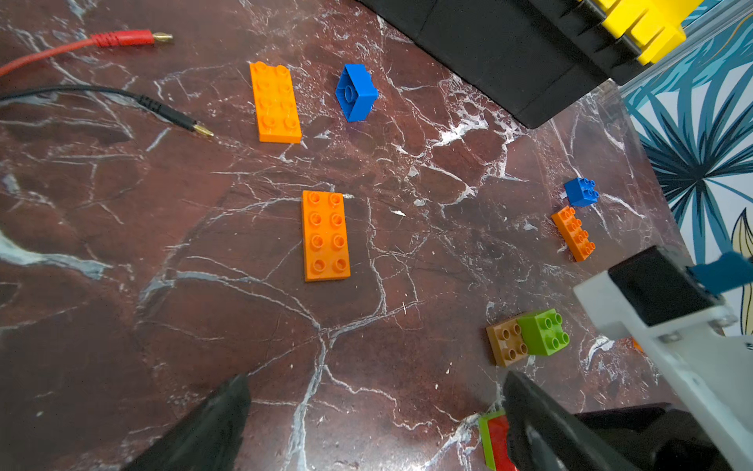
Question: Where would you grab the lime green brick at (x=545, y=337), its left or right side, to pull it in toward the middle of the image?
A) left
B) right
Answer: A

Question: On the horizontal interval spanning the centers of the lime green brick at (x=545, y=337) and the blue square brick at (x=357, y=94), which end, left or right, is the blue square brick at (x=357, y=94) at?
A) right
B) left
Answer: B

Question: If a marble started at the orange oblong brick at (x=568, y=223) and rolled straight toward the left edge of the photo, would it cross the photo's centre line?
A) no
B) yes
Answer: B

Question: If the blue square brick at (x=357, y=94) is going to bump into the orange oblong brick at (x=568, y=223) by moving sideways, it has to move which way in the picture, right or left?
A) right
B) left
Answer: A

